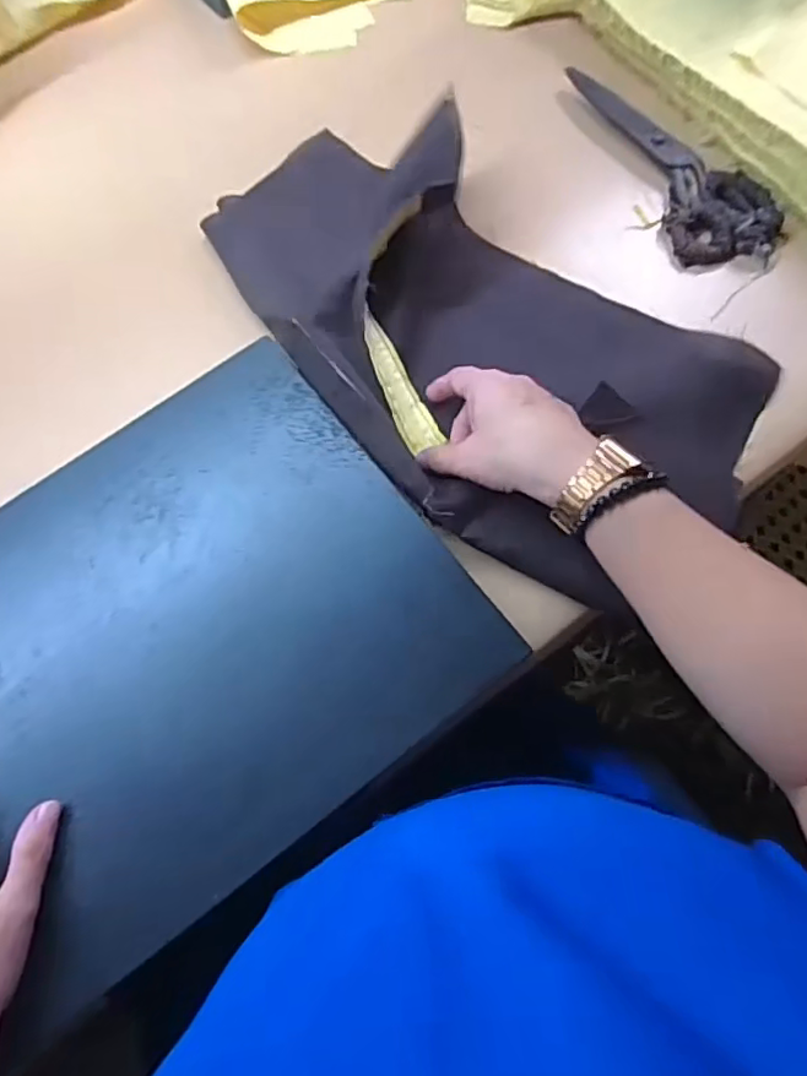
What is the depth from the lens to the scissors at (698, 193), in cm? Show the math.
Opposite edges: (567, 78), (783, 213)
Physical size across the view ≈ 20.7 cm
Size in pixels = √((783 - 567)² + (213 - 78)²) = 255 px
Focal length ≈ 690 px
Distance = focal length · physical size / size in pixels = 690 · 20.7 / 255 = 56.0 cm
